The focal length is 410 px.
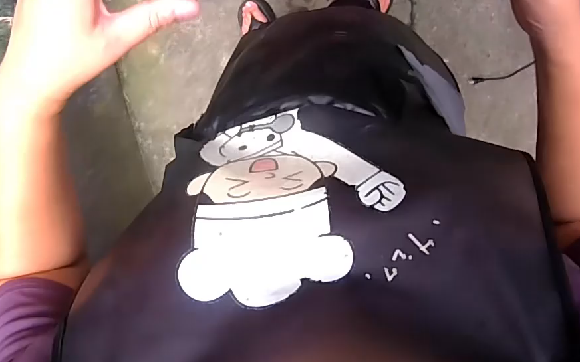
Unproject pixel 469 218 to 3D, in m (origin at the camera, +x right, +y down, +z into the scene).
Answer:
(0.096, 0.022, 0.203)

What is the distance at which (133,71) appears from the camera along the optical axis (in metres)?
1.505

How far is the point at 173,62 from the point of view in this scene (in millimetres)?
1453

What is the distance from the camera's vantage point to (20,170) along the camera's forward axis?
0.804 ft

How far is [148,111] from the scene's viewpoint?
1.646 meters

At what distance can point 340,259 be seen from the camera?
206 mm

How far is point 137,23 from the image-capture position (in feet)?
0.732

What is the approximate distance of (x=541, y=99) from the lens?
0.305 meters

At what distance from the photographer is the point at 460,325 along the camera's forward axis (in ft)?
0.577

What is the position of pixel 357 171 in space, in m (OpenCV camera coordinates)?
(0.039, -0.005, 0.233)

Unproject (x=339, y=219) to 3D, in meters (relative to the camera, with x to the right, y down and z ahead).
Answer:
(0.026, 0.020, 0.212)

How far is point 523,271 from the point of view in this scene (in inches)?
7.21
